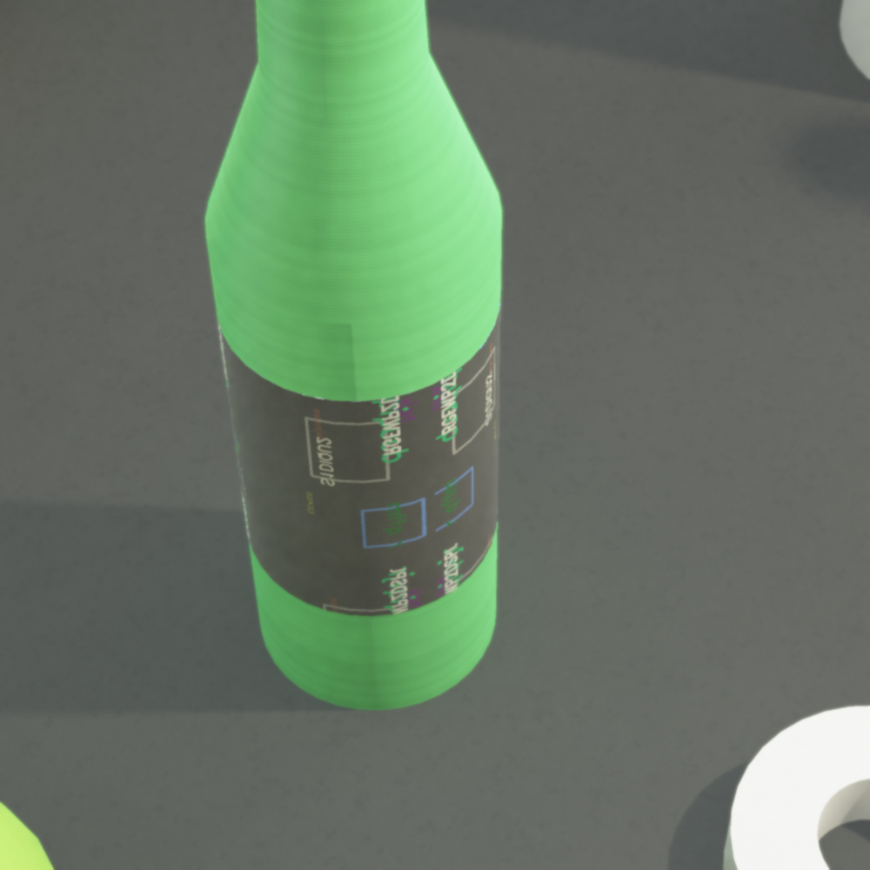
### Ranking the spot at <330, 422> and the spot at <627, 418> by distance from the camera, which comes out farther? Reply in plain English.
the spot at <627, 418>

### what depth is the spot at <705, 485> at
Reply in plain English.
21.2in from the camera.

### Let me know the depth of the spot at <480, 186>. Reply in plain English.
Depth: 15.7in.

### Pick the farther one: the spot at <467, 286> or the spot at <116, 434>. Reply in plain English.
The spot at <116, 434> is the more distant one.

